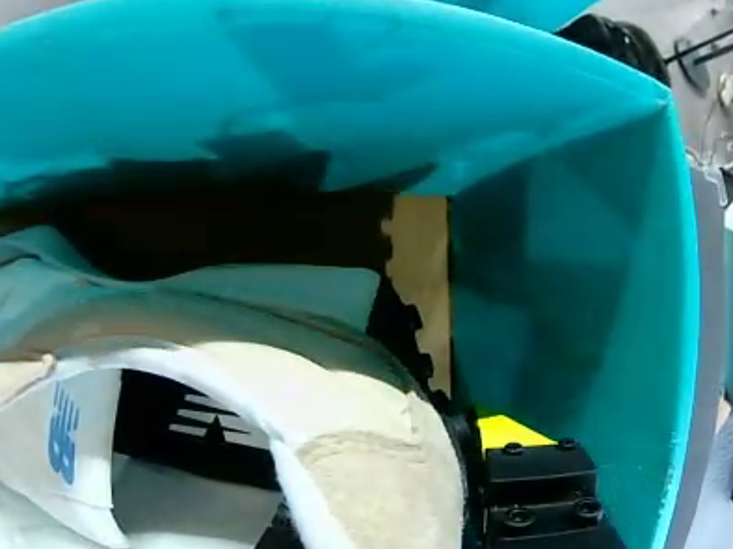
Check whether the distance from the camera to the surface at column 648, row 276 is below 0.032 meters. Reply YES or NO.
NO
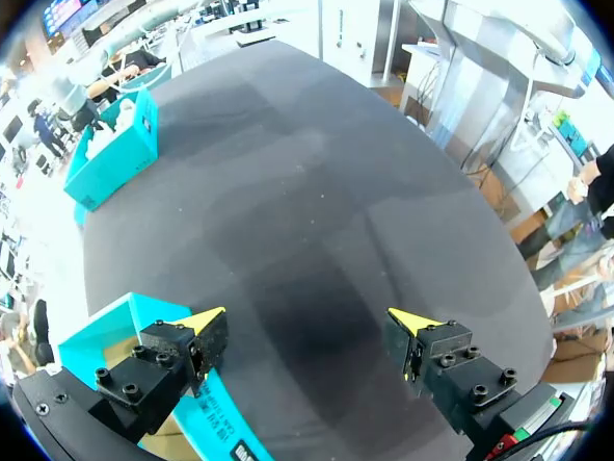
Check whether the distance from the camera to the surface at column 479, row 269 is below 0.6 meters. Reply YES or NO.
YES
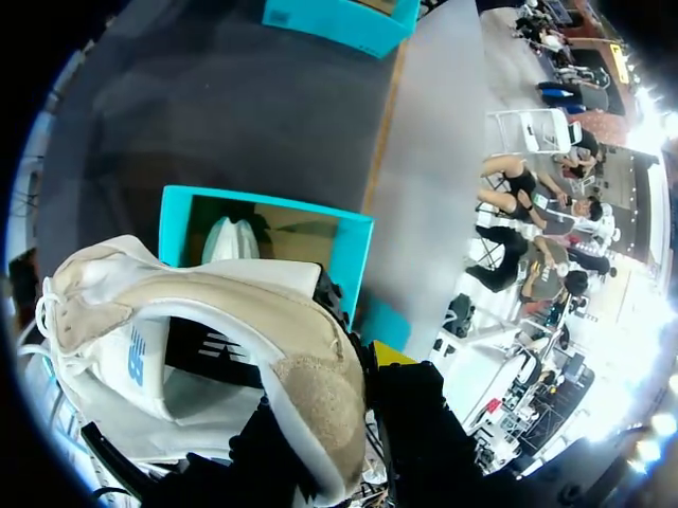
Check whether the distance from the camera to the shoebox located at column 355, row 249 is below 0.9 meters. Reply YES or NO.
YES
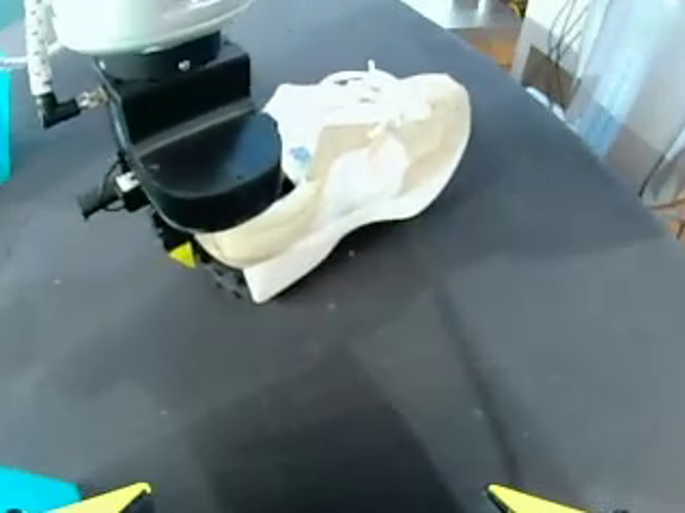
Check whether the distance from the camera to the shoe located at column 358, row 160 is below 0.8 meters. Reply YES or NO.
YES
